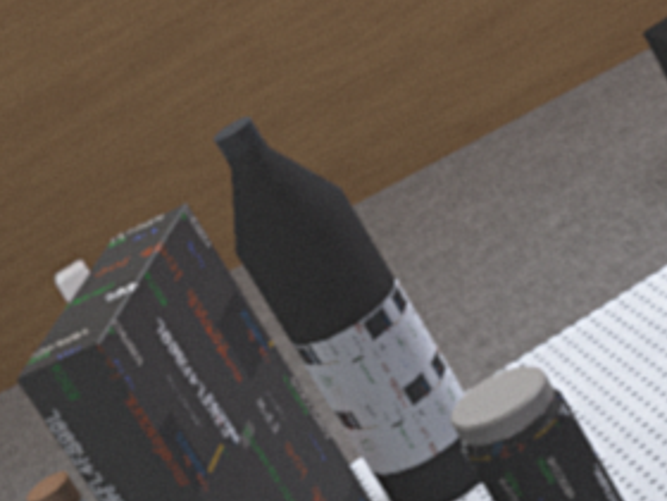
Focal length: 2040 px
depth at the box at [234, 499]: 3.9 feet
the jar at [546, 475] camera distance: 4.1 feet
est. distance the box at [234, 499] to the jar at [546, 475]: 0.6 feet
